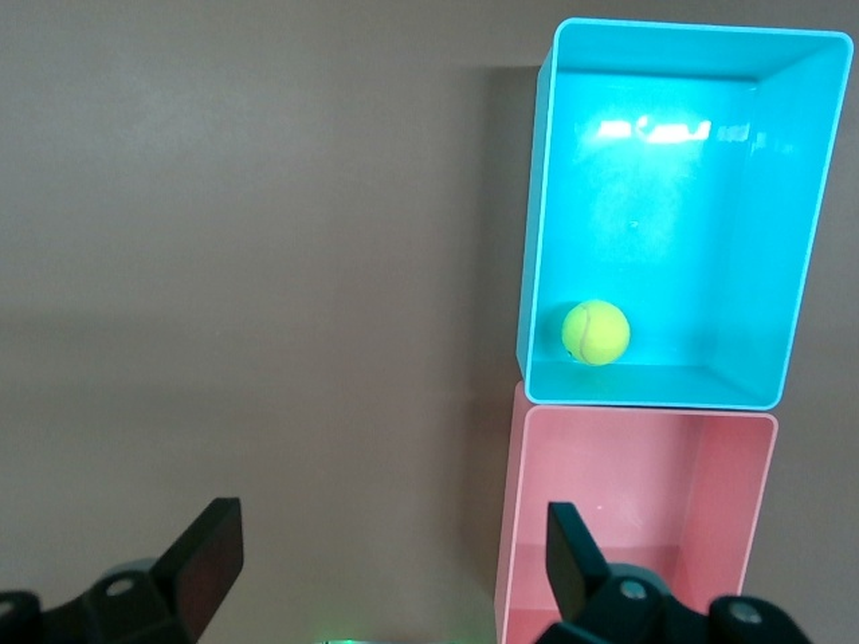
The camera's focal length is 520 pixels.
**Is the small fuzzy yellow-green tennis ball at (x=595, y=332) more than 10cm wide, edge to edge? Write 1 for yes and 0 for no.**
0

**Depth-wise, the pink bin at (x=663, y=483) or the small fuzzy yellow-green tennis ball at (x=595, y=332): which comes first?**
the small fuzzy yellow-green tennis ball

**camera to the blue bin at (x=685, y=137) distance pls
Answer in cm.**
51.9cm

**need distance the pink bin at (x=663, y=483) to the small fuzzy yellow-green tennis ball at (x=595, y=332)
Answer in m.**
0.236m

